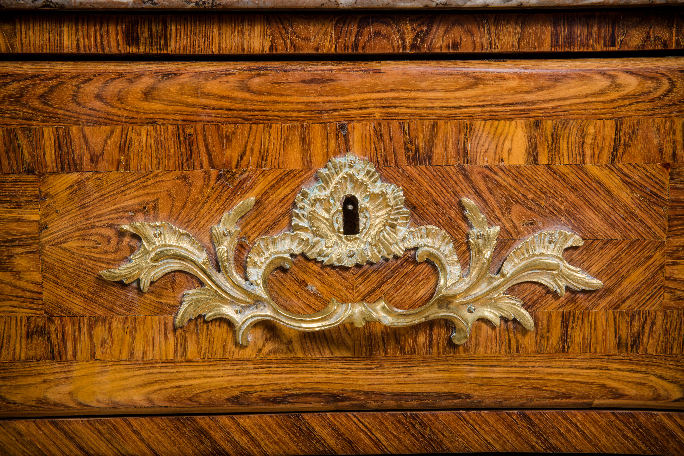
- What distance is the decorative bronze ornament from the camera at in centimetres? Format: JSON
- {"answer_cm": 26.4}
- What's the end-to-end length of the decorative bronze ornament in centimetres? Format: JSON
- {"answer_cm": 26.5}
